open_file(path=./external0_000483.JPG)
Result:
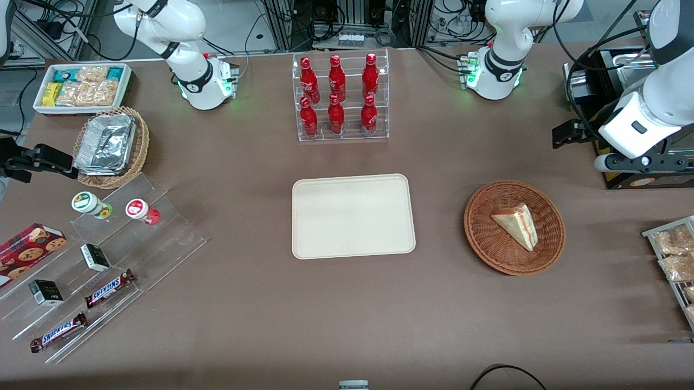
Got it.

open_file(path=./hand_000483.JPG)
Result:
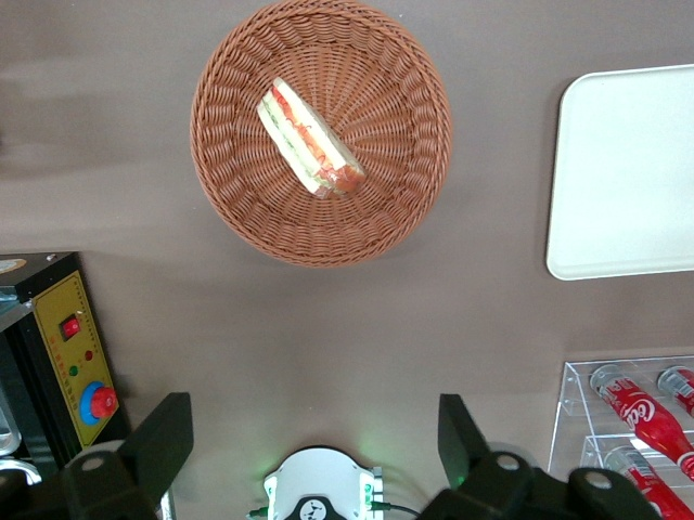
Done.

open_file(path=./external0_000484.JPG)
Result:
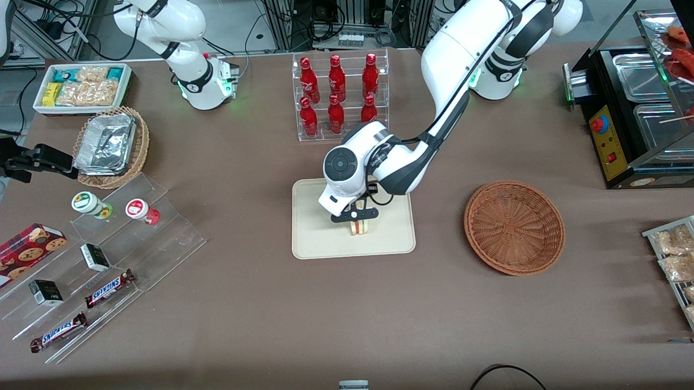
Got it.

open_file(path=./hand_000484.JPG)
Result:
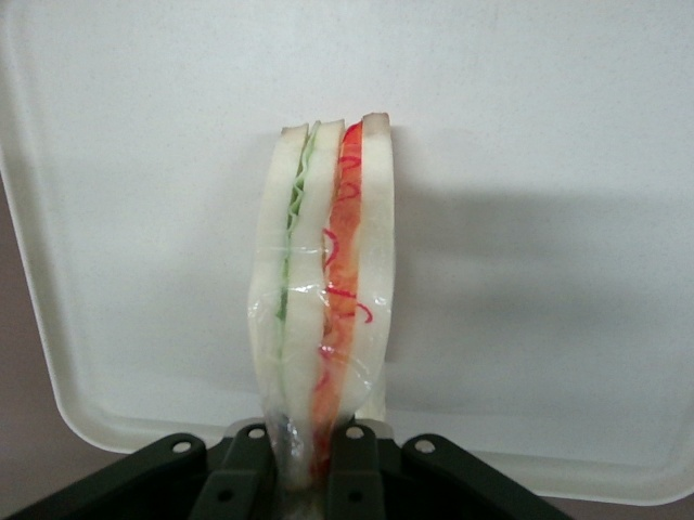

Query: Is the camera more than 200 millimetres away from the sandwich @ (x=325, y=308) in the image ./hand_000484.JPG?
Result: No
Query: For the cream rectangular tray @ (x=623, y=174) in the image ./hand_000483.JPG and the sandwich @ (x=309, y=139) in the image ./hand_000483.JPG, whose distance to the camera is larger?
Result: The cream rectangular tray
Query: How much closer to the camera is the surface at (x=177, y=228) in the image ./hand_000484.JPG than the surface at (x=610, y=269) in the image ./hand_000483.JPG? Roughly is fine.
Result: 365 millimetres
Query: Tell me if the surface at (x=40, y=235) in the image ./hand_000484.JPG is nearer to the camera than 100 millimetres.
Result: No
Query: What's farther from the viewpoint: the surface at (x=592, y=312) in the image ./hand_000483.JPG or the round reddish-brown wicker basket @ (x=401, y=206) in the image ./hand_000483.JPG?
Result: The surface at (x=592, y=312) in the image ./hand_000483.JPG
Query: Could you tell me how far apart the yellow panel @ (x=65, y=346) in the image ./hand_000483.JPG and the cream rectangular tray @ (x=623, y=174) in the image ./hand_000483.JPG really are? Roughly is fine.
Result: Approx. 753 millimetres
